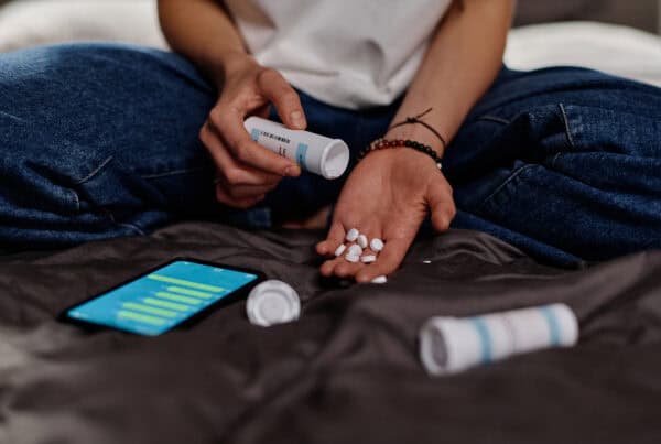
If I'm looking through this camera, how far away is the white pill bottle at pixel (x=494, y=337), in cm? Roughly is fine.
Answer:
It's about 59cm away.
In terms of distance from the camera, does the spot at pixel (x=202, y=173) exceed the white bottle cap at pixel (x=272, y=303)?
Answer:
Yes.
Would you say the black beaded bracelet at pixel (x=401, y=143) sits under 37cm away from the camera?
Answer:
No.
